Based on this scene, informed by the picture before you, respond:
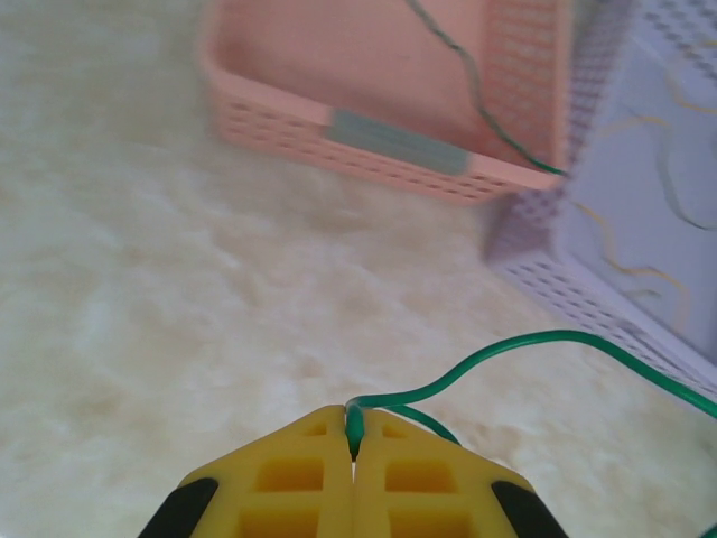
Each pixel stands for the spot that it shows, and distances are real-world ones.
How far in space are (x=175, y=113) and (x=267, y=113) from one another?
0.263 feet

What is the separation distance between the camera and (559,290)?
0.296 metres

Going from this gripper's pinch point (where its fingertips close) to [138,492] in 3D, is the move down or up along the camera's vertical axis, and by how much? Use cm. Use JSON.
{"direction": "down", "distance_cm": 8.2}

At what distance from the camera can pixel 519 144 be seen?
0.292 m

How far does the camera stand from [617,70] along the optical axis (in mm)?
296

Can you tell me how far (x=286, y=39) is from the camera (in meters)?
0.302

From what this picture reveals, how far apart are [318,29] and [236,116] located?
4.81 inches

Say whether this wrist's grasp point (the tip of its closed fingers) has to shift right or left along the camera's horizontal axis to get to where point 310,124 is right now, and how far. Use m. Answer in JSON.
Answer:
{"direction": "left", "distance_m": 0.021}

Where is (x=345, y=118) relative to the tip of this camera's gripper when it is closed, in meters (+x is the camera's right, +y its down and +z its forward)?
(-0.003, -0.110, 0.122)

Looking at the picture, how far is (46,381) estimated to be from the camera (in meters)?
0.226

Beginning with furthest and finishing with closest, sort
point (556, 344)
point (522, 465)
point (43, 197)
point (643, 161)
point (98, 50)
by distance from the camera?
point (643, 161)
point (556, 344)
point (522, 465)
point (98, 50)
point (43, 197)

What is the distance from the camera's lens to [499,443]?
30.9cm

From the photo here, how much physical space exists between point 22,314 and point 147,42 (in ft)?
0.583

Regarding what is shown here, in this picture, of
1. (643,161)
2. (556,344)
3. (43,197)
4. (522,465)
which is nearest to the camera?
(43,197)

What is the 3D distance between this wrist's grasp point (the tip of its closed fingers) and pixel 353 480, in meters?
0.029

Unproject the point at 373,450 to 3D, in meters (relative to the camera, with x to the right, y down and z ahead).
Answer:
(0.004, 0.030, 0.073)

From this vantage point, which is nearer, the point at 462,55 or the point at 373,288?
the point at 373,288

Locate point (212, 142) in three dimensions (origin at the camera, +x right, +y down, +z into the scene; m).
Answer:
(-0.087, -0.082, 0.276)

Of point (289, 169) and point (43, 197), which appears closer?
point (43, 197)

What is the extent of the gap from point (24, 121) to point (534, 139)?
0.302m

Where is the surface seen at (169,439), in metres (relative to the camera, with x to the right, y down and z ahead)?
(-0.100, 0.092, 0.240)

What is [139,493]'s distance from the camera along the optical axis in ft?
0.759

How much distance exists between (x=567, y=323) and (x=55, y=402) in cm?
34.3

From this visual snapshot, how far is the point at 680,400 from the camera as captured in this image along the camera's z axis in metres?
0.372

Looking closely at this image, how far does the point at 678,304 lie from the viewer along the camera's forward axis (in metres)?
0.390

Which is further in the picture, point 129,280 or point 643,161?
point 643,161
